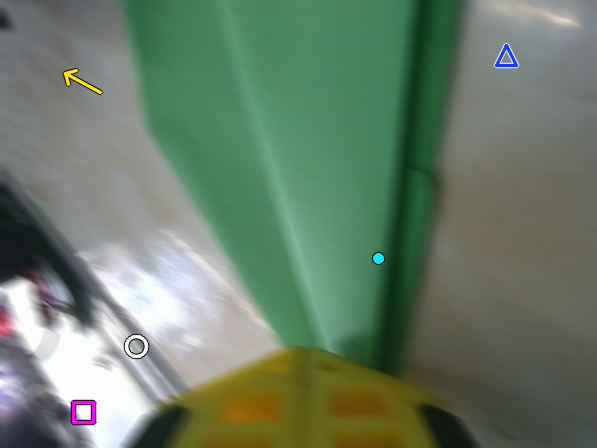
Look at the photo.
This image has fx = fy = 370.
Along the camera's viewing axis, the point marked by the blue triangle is 0.050 m out.
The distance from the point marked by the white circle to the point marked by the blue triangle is 0.236 m.
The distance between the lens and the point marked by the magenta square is 0.518 m.
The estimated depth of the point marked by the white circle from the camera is 0.224 m.
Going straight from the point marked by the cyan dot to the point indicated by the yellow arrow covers 0.149 m.
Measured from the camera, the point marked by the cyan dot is 0.068 m away.
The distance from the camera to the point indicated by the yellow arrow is 0.145 m.
